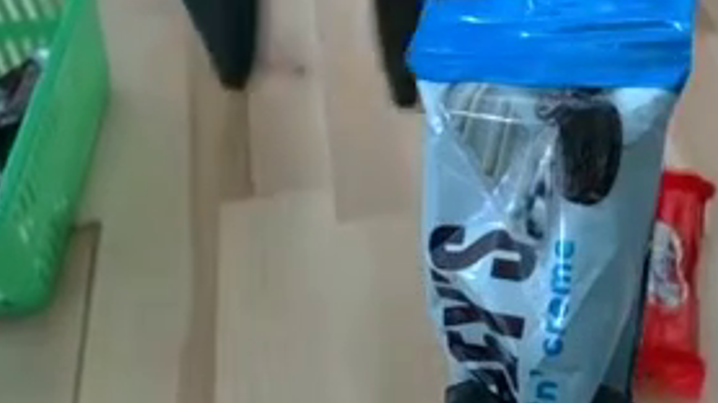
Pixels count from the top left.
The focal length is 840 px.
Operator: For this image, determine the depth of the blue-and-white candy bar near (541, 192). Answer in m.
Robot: Maybe 0.089 m.
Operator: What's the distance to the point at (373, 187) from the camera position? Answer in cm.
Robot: It's roughly 32.1 cm from the lens.
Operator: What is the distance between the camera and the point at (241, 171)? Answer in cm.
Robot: That's 33.6 cm.
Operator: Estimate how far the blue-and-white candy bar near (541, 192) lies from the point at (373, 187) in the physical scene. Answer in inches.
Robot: They're about 9.2 in apart.
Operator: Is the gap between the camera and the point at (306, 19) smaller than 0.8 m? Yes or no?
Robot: Yes
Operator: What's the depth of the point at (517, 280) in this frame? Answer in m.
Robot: About 0.091 m.
